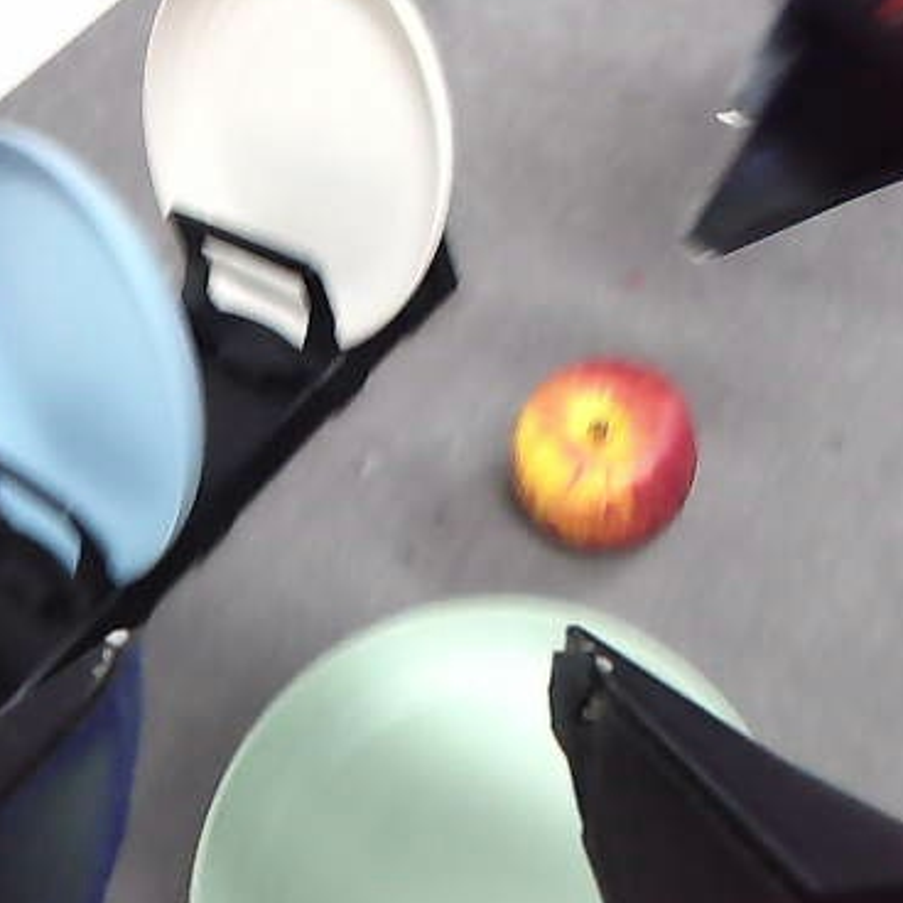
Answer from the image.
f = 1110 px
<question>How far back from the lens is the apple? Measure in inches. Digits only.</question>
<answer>16.6</answer>
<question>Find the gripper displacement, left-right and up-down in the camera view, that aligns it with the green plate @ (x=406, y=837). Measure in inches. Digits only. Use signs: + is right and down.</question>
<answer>(+0.8, +8.2)</answer>
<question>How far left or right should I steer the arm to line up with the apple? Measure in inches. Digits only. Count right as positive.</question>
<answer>+3.8</answer>
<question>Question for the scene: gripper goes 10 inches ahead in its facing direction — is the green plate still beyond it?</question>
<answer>No</answer>
